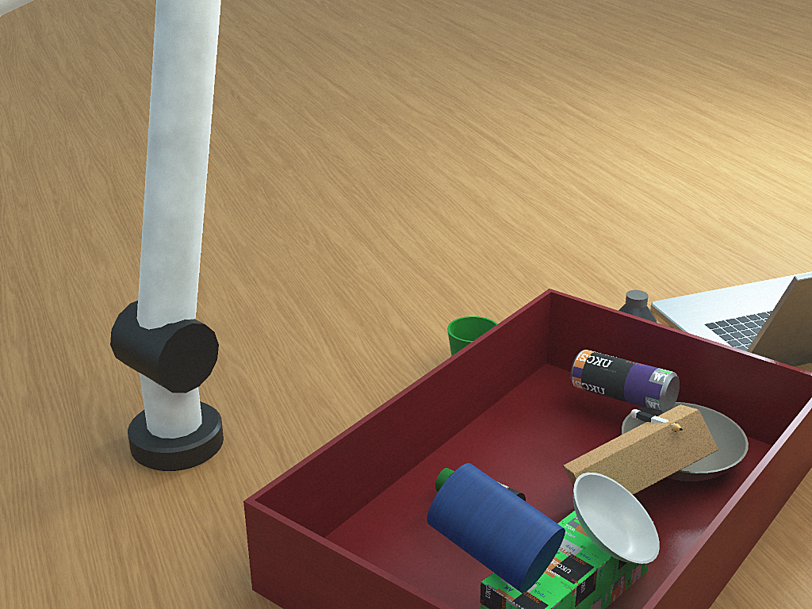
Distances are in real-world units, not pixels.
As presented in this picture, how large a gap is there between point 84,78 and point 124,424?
5.725ft

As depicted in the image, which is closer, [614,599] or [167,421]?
[614,599]

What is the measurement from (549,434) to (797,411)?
309 millimetres

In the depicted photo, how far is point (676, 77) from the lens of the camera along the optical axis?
286.4cm

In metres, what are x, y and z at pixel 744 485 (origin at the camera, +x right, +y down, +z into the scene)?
(0.351, 0.188, 1.098)

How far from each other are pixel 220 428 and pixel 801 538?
0.712 meters

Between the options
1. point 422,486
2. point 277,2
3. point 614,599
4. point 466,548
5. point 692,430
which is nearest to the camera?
point 466,548

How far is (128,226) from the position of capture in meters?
1.999

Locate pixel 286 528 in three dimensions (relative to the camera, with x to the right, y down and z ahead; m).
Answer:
(-0.119, 0.223, 1.050)

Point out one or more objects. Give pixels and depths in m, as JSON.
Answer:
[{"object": "can", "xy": [625, 381], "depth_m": 1.352}, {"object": "box", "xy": [649, 451], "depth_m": 1.194}]

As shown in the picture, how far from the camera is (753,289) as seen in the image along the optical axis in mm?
1726

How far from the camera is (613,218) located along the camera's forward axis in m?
2.018

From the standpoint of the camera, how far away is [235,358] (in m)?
1.567

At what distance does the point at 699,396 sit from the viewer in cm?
140.0

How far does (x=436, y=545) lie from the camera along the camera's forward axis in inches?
47.01

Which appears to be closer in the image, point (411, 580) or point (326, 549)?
point (326, 549)

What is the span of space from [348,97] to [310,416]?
1.463 m

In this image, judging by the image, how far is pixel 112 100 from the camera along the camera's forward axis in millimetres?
2710
